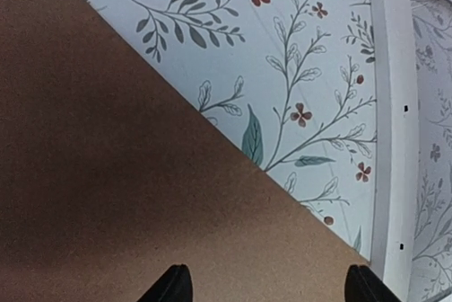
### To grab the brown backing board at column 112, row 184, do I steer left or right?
Left.

